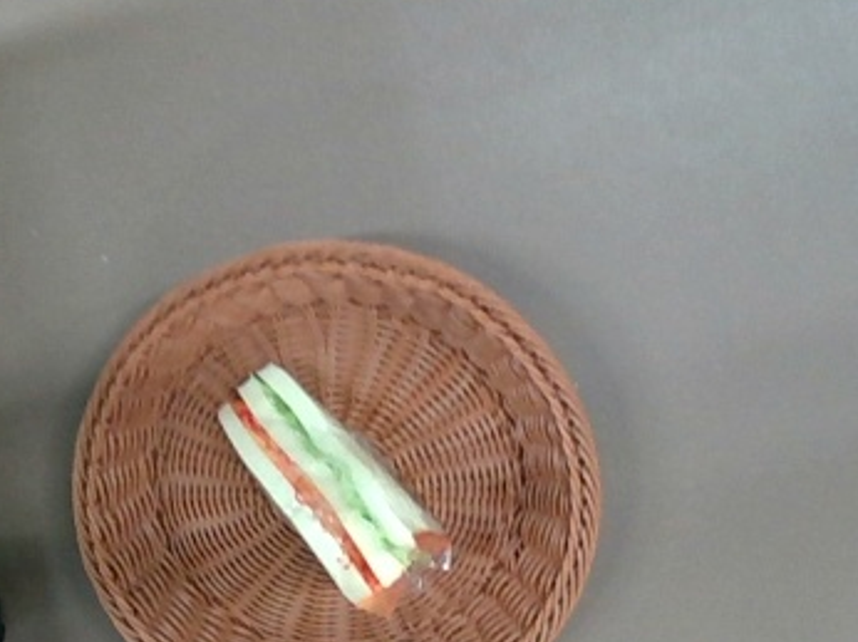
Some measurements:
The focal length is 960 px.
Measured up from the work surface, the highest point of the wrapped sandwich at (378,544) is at one hundred thirty-one millimetres.
